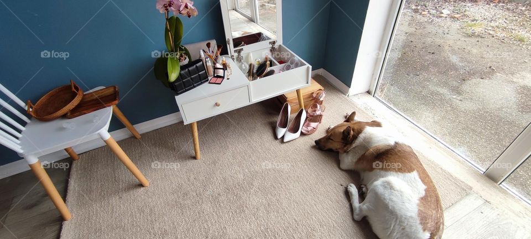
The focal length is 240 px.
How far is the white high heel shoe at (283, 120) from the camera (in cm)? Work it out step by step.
Edge pixels: (287, 102), (278, 139)
True span across the view ≈ 28.4 cm
Span in the image = √((287 - 278)² + (139 - 102)²) = 38 px
Distance from the camera = focal length · true span / span in the image = 240 · 28.4 / 38 = 179.4 cm
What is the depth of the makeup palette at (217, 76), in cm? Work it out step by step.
Edge pixels: (208, 83), (224, 68)
True span across the view ≈ 13.1 cm
Span in the image = √((224 - 208)² + (83 - 68)²) = 22 px
Distance from the camera = focal length · true span / span in the image = 240 · 13.1 / 22 = 142.9 cm
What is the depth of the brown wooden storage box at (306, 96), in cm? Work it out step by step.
Edge pixels: (280, 104), (319, 84)
True span across the view ≈ 34.8 cm
Span in the image = √((319 - 280)² + (104 - 84)²) = 44 px
Distance from the camera = focal length · true span / span in the image = 240 · 34.8 / 44 = 189.8 cm
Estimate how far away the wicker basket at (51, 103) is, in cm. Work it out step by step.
Edge pixels: (29, 114), (82, 89)
True span across the view ≈ 32.5 cm
Span in the image = √((82 - 29)² + (114 - 89)²) = 59 px
Distance from the camera = focal length · true span / span in the image = 240 · 32.5 / 59 = 132.2 cm
